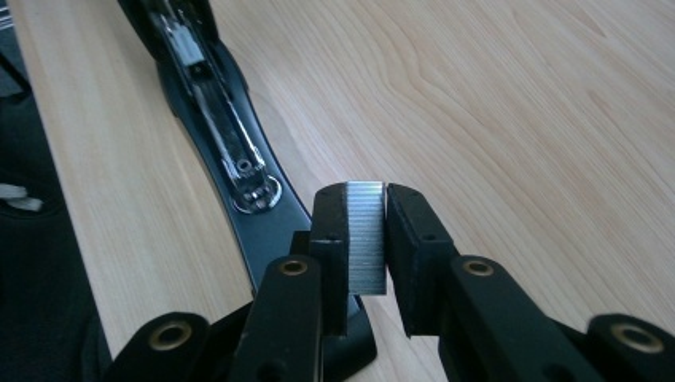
the staple strip near x=366, y=239 camera depth: 100 millimeters
closer to viewer point x=152, y=72 vs point x=511, y=220: Point x=511, y=220
point x=131, y=64 range from camera: 253 millimeters
point x=43, y=188 farther than point x=142, y=23 by: 101 millimeters
estimated depth of point x=629, y=202: 224 millimeters
point x=107, y=174 camera distance: 219 millimeters
